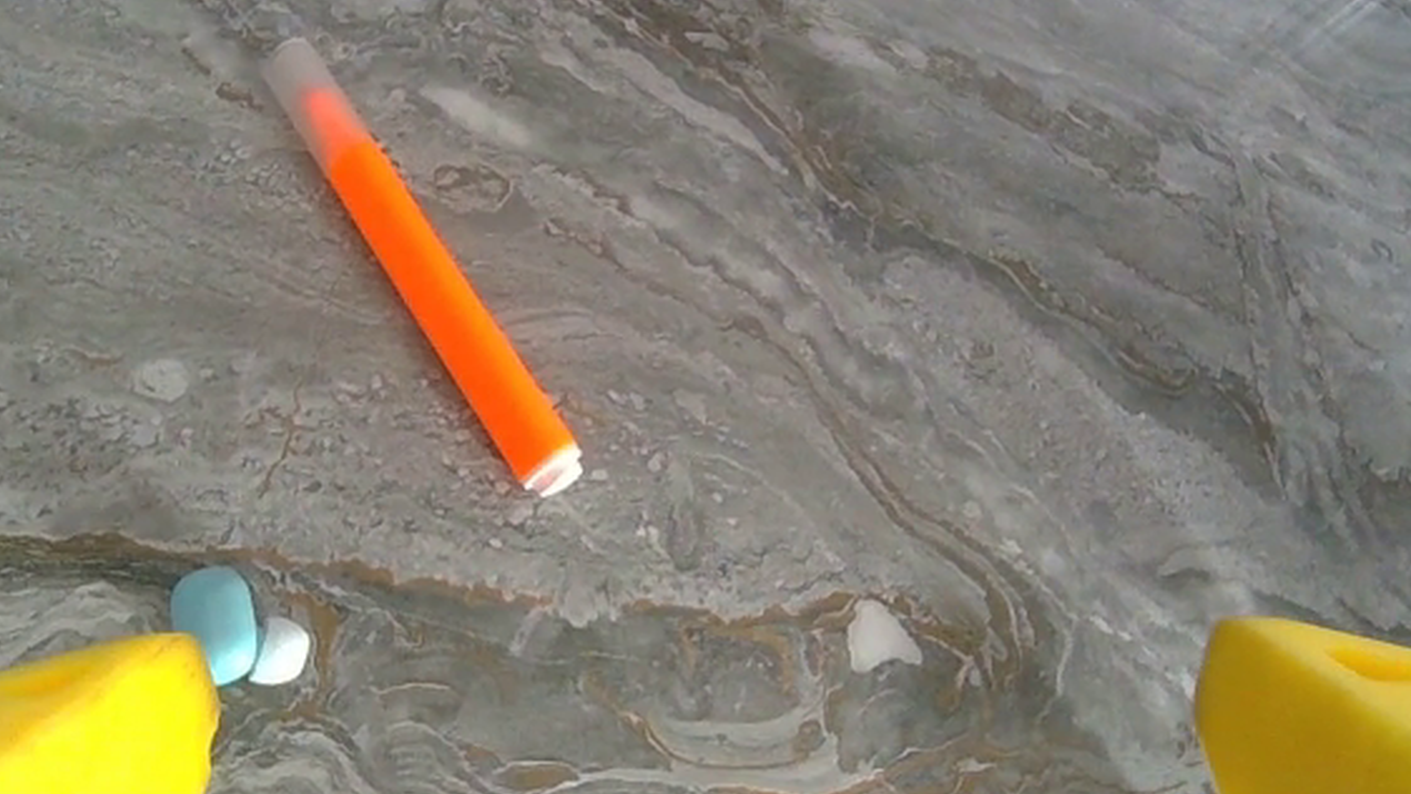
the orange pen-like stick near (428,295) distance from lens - 23.5 cm
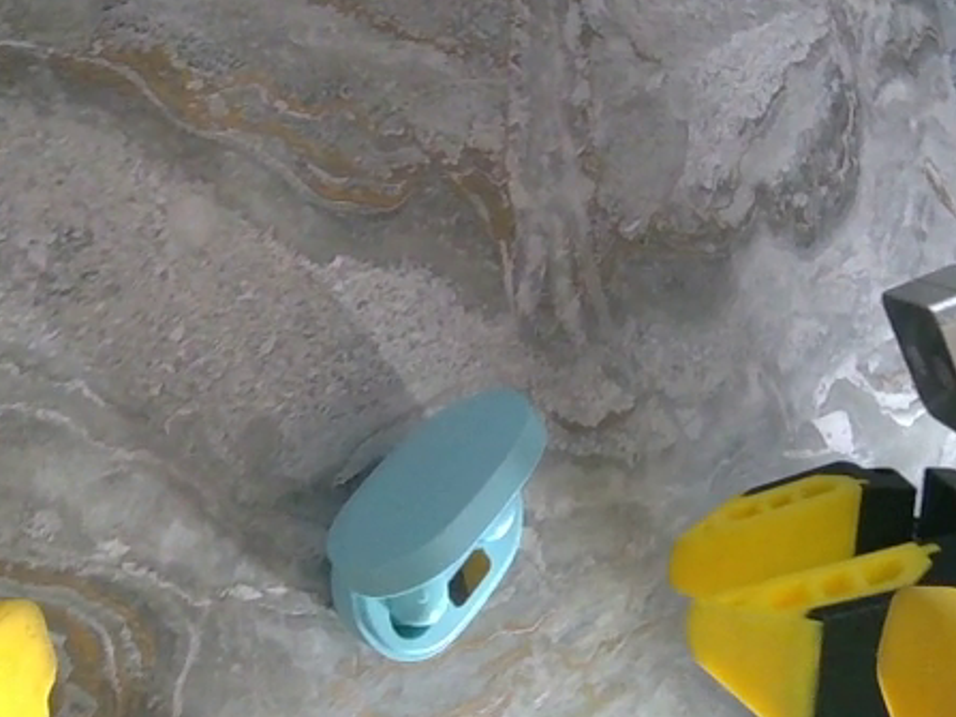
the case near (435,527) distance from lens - 17.3 cm
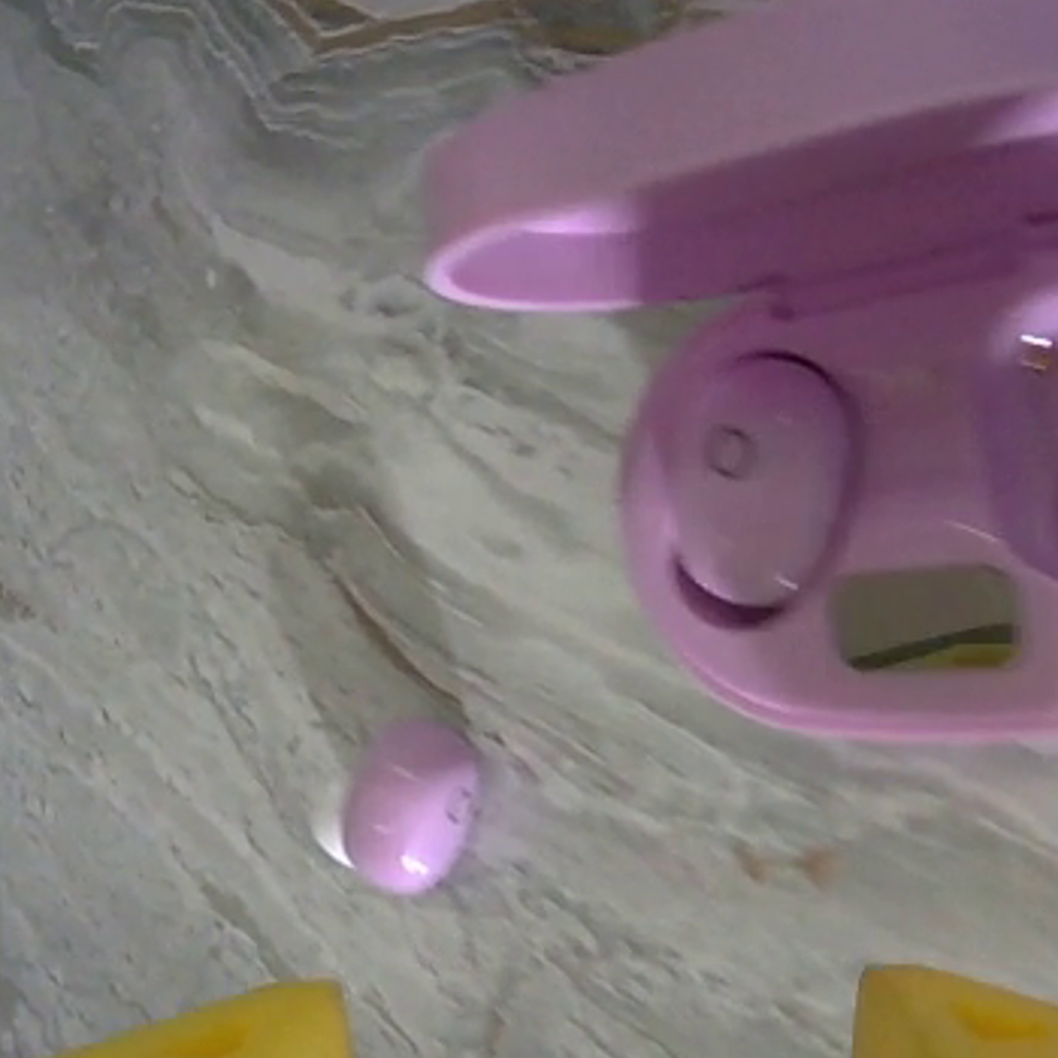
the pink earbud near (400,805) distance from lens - 14.0 cm
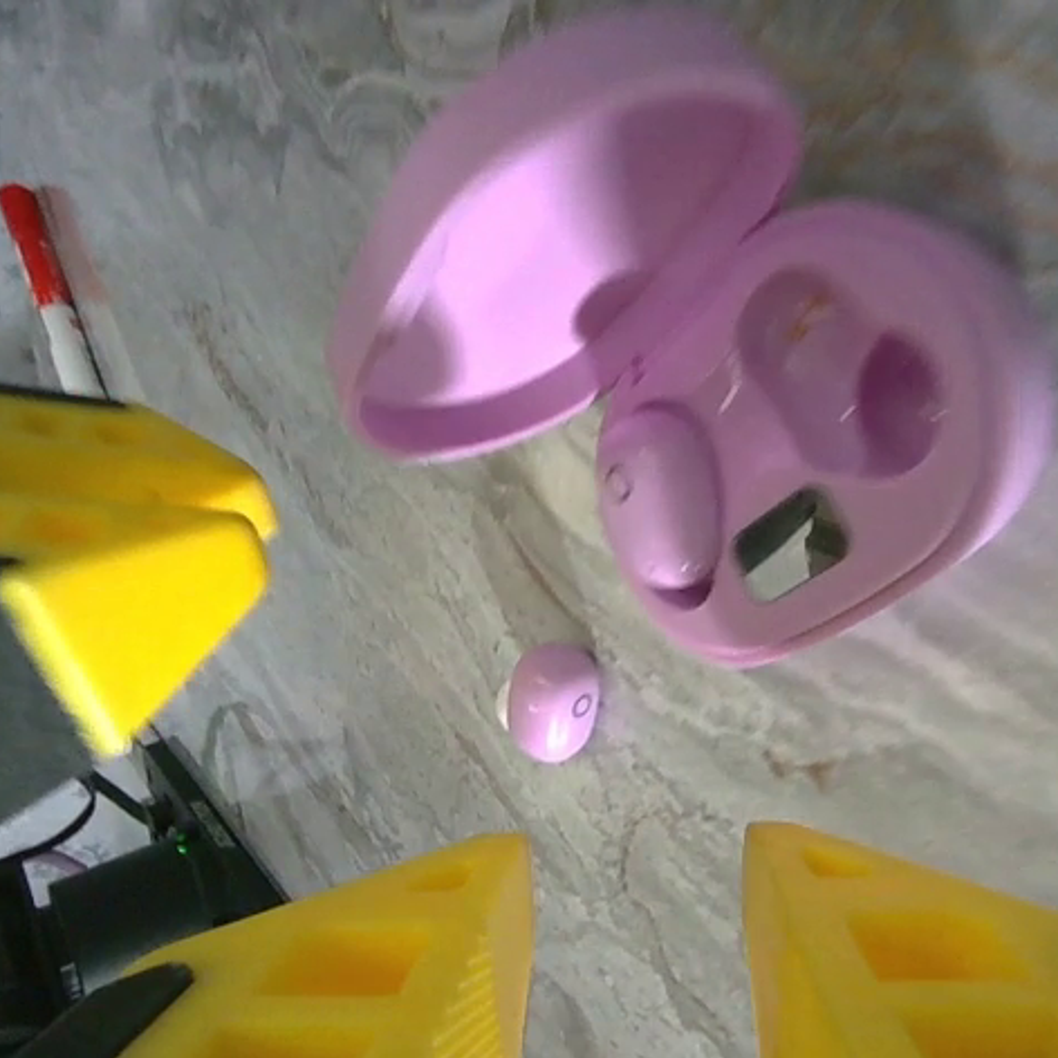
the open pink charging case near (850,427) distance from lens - 8.6 cm
